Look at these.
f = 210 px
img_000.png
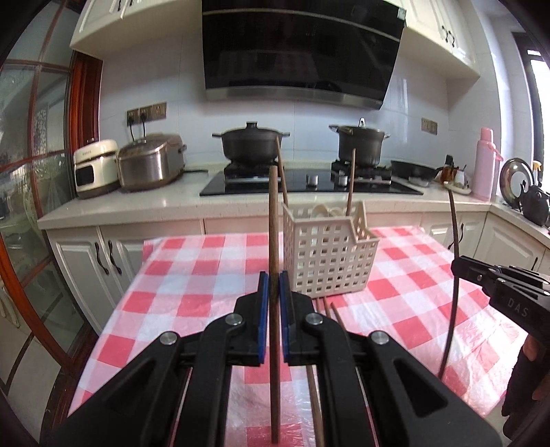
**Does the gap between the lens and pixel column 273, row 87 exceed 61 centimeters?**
Yes

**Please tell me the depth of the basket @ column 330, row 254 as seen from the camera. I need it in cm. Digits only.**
30.6

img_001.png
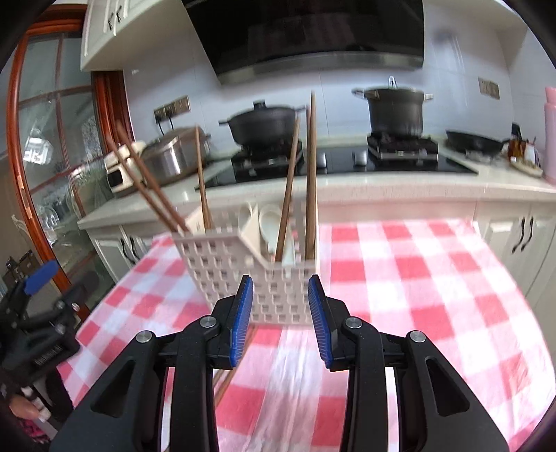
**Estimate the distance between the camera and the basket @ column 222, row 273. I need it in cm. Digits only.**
22.3

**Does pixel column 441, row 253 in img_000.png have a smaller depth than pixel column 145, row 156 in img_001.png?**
Yes

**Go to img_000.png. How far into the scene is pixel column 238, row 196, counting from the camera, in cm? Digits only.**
57.3

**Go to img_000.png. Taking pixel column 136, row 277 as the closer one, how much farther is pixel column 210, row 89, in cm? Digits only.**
42.5

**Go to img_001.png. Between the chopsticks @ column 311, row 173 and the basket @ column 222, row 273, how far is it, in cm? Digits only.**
14.6

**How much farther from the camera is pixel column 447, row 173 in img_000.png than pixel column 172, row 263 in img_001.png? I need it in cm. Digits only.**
46.1

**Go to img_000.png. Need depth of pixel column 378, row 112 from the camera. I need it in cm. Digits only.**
102.5

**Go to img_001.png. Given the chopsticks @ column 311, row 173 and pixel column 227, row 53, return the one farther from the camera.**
pixel column 227, row 53

